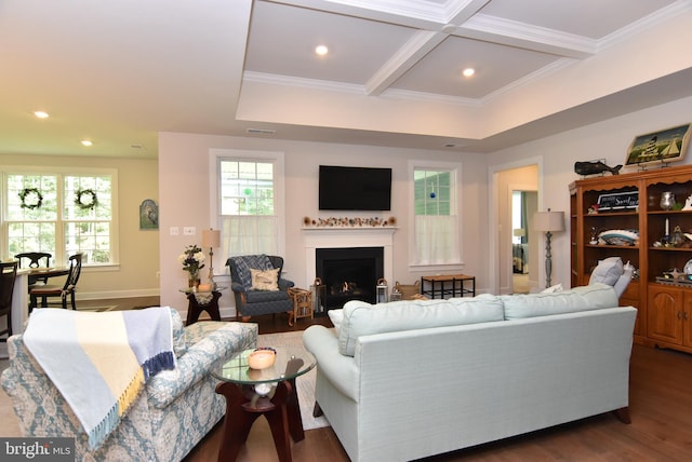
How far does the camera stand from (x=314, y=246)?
561 centimetres

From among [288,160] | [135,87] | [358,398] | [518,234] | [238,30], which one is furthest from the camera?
[518,234]

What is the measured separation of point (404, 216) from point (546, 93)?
2.63 meters

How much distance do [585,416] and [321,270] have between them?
3923 mm

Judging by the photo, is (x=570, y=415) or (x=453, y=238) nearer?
(x=570, y=415)

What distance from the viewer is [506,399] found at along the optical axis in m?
2.03

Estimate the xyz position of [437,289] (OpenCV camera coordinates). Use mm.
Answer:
(1535, 990, 6238)

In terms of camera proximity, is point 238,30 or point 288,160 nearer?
point 238,30

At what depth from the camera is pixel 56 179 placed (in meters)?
6.78

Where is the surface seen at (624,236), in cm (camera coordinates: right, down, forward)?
(308, 7, 411)

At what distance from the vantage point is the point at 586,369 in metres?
2.21

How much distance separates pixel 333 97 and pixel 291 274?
2.58m

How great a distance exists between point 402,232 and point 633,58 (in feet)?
11.7

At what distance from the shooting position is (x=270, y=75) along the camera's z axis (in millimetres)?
4484

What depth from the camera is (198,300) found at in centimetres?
439

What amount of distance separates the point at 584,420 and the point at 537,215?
3.35 metres

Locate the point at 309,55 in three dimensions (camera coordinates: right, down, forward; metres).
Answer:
(-0.39, -1.87, 3.96)

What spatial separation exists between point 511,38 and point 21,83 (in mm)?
4520

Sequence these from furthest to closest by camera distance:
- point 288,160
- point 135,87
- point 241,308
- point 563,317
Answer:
point 288,160, point 241,308, point 135,87, point 563,317

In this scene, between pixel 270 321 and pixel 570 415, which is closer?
pixel 570 415

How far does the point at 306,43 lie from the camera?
3686 mm

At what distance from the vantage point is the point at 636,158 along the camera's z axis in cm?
407

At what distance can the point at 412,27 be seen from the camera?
127 inches
